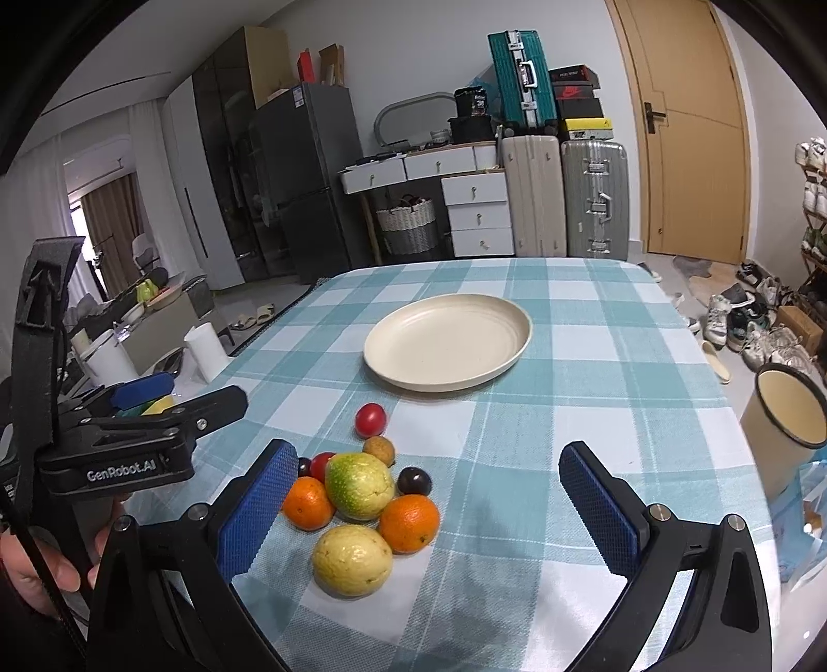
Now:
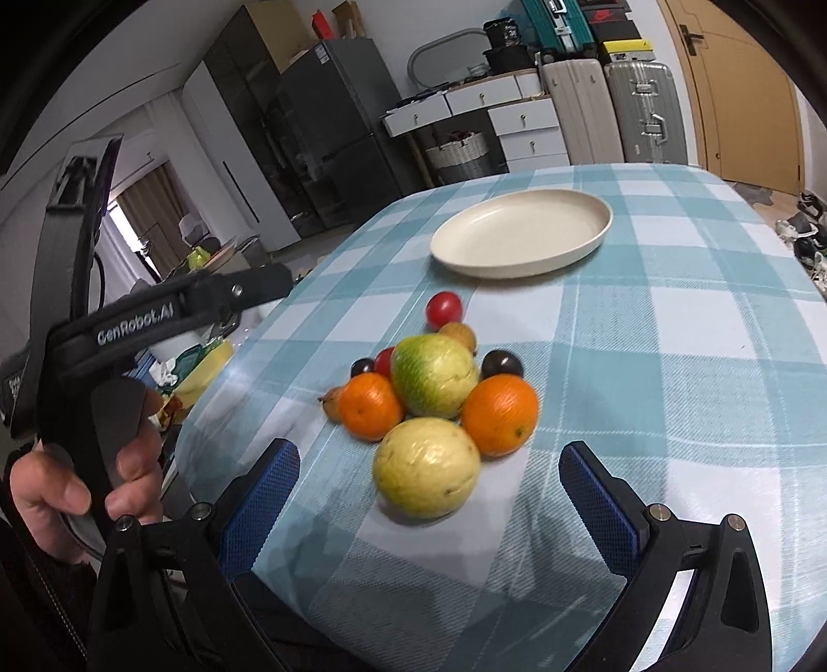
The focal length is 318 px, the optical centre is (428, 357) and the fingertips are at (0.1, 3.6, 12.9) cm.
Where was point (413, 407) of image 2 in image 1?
[342, 510]
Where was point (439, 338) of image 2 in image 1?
[364, 458]
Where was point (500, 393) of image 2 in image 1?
[409, 511]
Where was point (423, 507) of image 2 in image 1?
[352, 590]
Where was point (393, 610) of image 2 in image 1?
[332, 657]
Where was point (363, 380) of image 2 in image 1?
[303, 484]
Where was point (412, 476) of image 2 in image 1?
[343, 569]
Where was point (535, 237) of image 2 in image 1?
[459, 347]
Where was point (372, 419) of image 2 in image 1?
[310, 515]
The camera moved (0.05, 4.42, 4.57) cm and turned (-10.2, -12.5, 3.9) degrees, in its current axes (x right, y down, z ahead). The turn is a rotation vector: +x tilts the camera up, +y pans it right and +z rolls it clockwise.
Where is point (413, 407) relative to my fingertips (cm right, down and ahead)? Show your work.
Same point in image 1: (342, 510)
Lens distortion: too large to triangulate
Depth by eye ≈ 17.3 cm
Right of the camera = (x − centre x) × depth / focal length = (413 − 428) × 17.3 / 318 = -0.8 cm
Down from the camera = (y − centre y) × depth / focal length = (407 − 357) × 17.3 / 318 = 2.7 cm
Offset = (right, down, depth) − fingertips = (-0.8, 2.7, 17.3) − (0.1, 3.6, 12.9) = (-0.9, -0.9, 4.4) cm
Between the fingers? no
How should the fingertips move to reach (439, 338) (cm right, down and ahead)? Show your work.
Same point in image 1: (364, 458)
Lens distortion: too large to triangulate
Depth by eye ≈ 17.3 cm
Right of the camera = (x − centre x) × depth / focal length = (439 − 428) × 17.3 / 318 = 0.6 cm
Down from the camera = (y − centre y) × depth / focal length = (338 − 357) × 17.3 / 318 = -1.0 cm
Offset = (right, down, depth) − fingertips = (0.6, -1.0, 17.3) − (0.1, 3.6, 12.9) = (0.5, -4.6, 4.4) cm
Between the fingers? no
